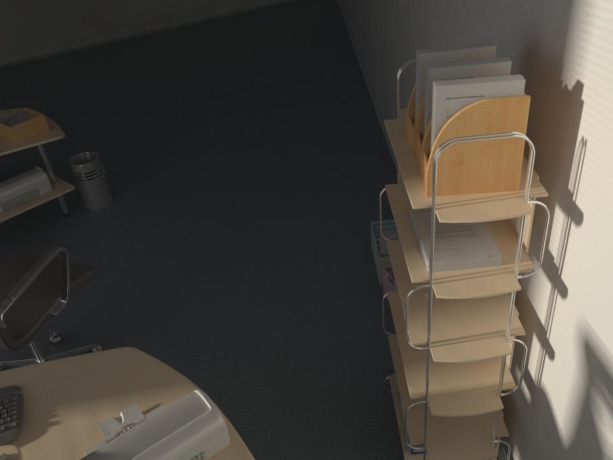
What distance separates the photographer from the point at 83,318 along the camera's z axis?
3.45 metres

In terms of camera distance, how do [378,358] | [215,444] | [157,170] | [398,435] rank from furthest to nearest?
[157,170]
[378,358]
[398,435]
[215,444]

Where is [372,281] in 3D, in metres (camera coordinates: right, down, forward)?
(0.38, 0.30, 3.47)

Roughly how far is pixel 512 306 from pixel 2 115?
3.73 metres

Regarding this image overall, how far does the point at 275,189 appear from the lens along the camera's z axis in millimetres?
4450

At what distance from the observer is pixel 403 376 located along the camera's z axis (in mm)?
2372

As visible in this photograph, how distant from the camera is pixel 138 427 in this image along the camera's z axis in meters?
1.68

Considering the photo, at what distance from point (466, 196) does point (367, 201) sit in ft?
8.62

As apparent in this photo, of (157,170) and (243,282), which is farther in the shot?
(157,170)

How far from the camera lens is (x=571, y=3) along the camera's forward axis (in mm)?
1470

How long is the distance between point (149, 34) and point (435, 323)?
740 centimetres

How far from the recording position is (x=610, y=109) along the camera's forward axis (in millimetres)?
1330

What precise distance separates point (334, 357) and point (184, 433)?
1453mm

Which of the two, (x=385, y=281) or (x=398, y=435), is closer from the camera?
(x=398, y=435)

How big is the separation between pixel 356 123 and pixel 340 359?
2795 mm

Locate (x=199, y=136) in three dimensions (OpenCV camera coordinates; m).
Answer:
(-0.94, -0.83, 5.35)

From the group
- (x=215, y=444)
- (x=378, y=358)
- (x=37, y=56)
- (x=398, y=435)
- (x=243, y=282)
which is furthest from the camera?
(x=37, y=56)

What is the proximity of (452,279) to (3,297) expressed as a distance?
2.14m

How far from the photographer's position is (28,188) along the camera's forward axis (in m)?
4.01

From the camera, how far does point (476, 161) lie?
60.2 inches

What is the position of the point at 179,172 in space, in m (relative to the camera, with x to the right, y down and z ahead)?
(-1.01, -0.46, 4.82)

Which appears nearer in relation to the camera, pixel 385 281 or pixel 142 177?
pixel 385 281

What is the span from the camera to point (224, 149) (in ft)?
16.7
